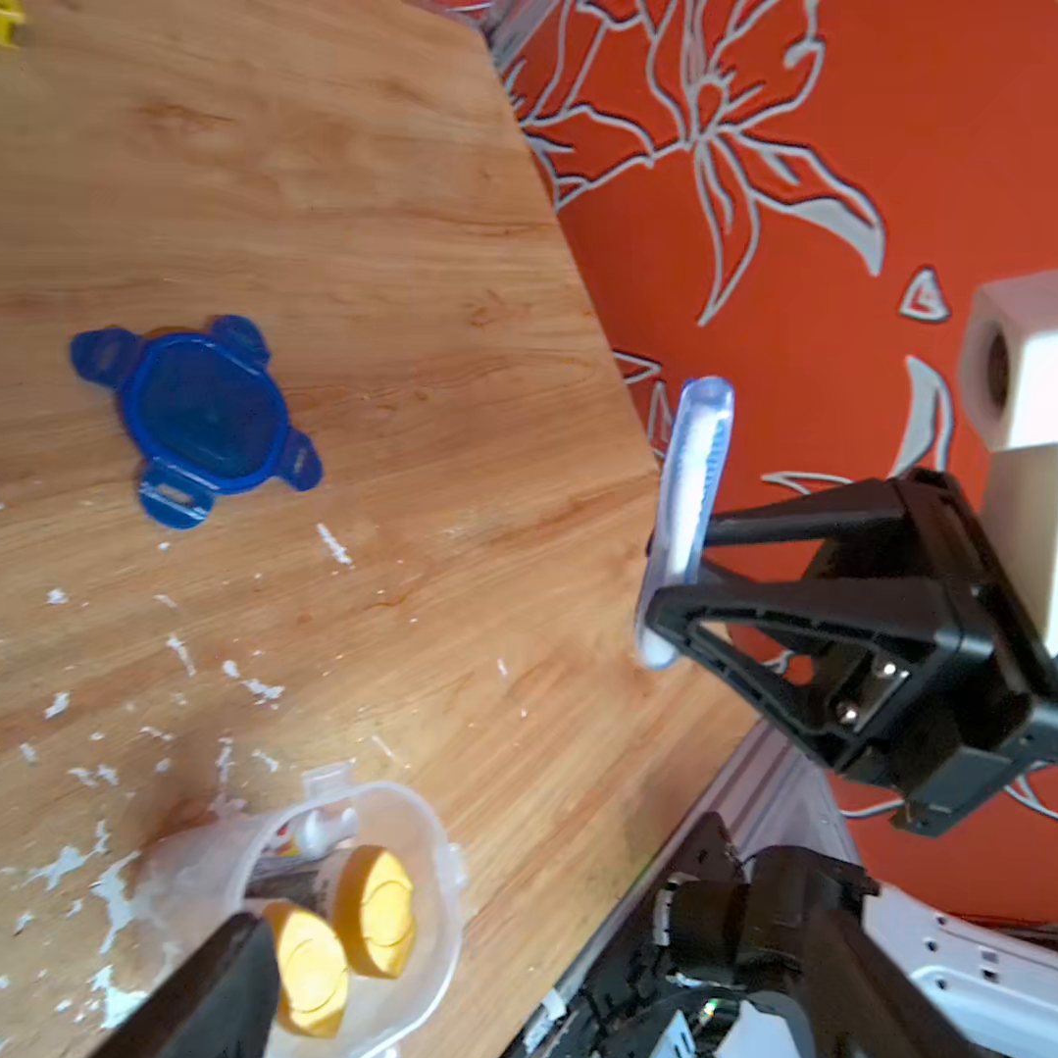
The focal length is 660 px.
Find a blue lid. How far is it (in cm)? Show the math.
Position in the image: (218, 438)
Edge pixels: (133, 440), (269, 376)
Apparent size = sqrt((269 - 133)**2 + (440 - 376)**2) = 150 px
True size ~ 8.3 cm
Depth = focal length * true size / apparent size = 660 * 8.3 / 150 = 36.5 cm
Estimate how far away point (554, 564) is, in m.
0.527
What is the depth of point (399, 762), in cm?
38.7
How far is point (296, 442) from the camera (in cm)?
39.4
